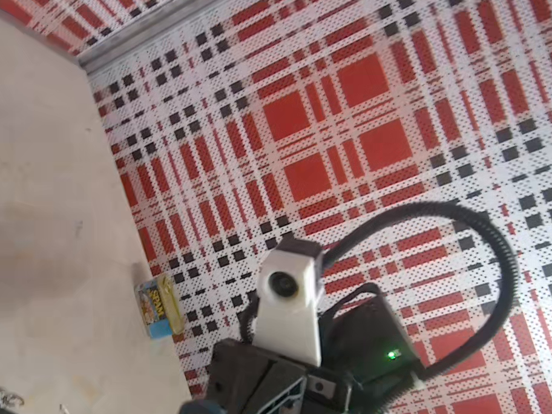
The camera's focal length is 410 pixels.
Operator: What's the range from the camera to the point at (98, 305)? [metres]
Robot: Close to 0.543 metres.
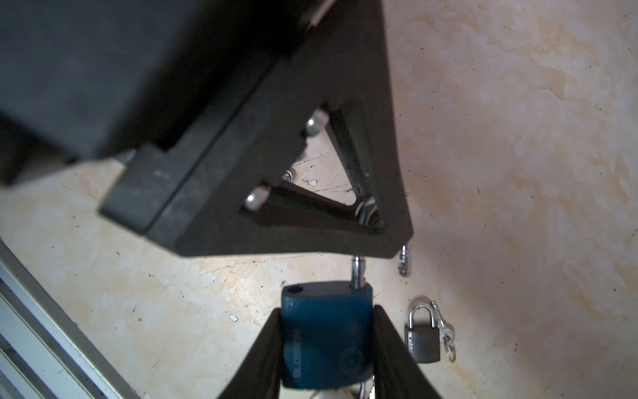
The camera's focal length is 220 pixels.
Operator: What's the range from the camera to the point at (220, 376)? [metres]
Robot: Close to 0.211 metres.
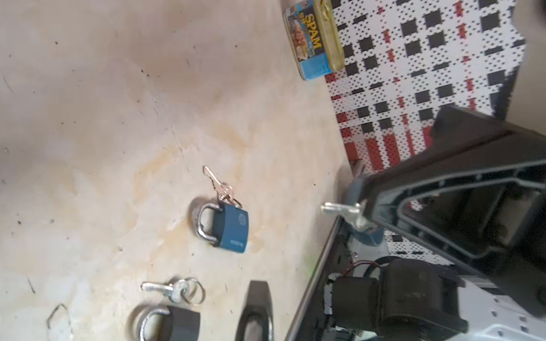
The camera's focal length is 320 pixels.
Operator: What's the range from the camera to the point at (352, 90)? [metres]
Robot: Close to 0.618 metres.
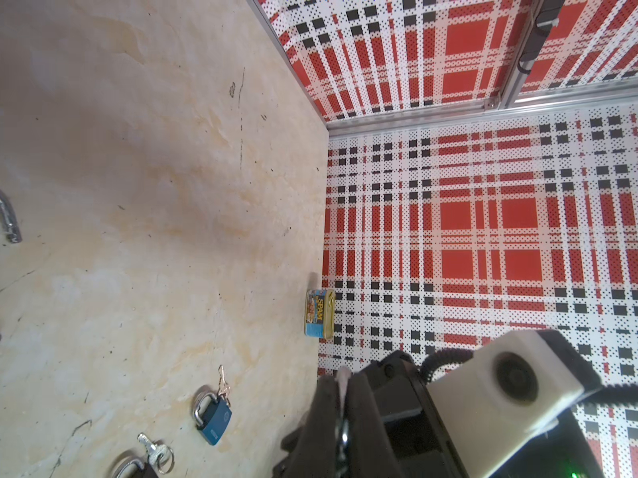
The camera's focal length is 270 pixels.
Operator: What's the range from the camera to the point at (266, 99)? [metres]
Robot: Close to 0.465 metres.
